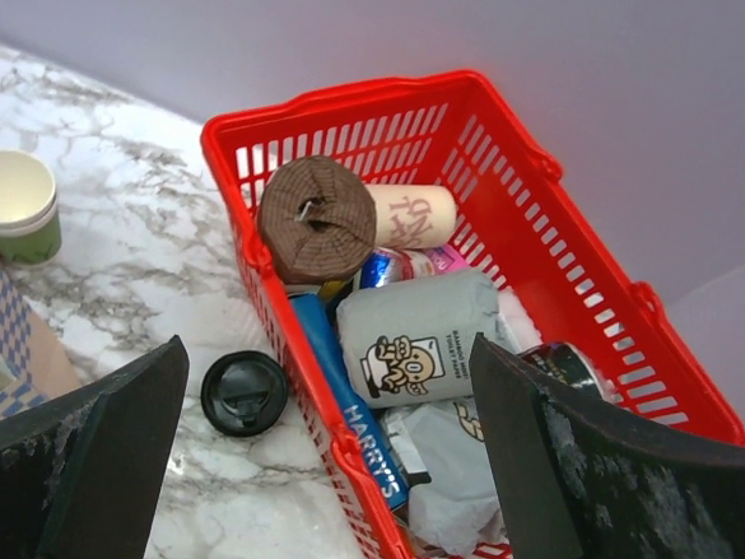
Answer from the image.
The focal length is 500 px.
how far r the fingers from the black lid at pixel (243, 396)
About 426 mm.
